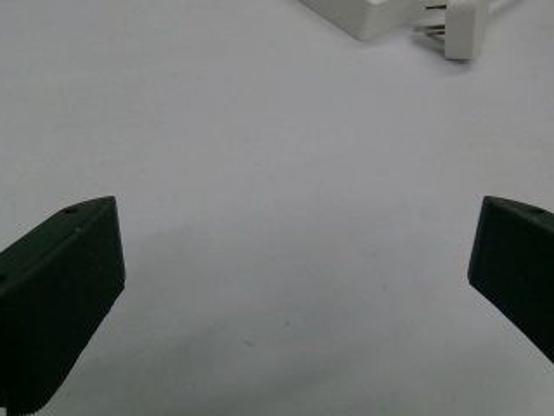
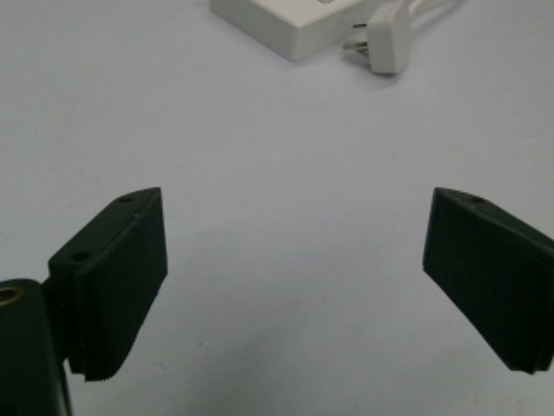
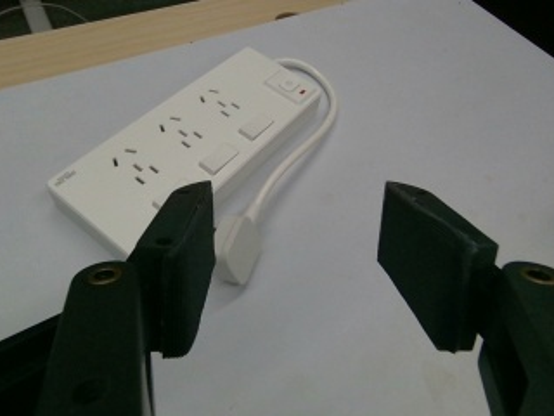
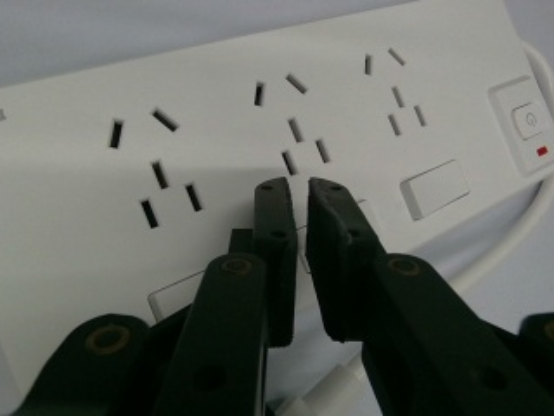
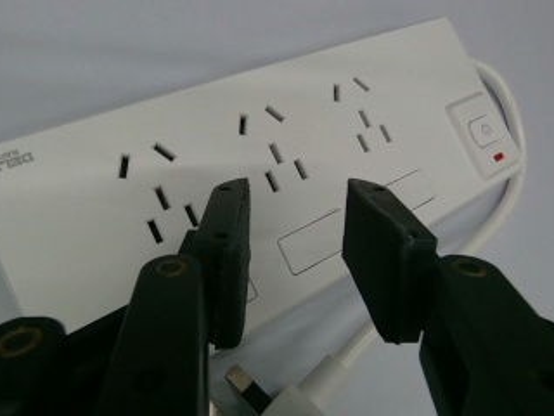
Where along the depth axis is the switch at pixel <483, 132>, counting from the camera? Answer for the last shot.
17.3 cm

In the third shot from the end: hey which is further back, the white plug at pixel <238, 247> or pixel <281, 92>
pixel <281, 92>

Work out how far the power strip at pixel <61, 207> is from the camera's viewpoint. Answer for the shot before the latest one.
9.3 cm

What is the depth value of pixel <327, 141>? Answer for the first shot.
17.8 cm

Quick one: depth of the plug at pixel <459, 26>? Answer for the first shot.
21.4 cm

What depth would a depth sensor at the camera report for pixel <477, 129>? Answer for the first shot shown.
19.7 cm

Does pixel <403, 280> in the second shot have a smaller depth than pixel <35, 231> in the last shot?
no

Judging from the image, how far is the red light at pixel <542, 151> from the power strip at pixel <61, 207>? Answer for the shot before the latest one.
17.5 cm

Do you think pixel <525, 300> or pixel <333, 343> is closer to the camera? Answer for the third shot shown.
pixel <525, 300>

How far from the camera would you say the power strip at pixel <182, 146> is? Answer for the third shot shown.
27.0 cm

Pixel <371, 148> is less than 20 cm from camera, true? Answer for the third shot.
no

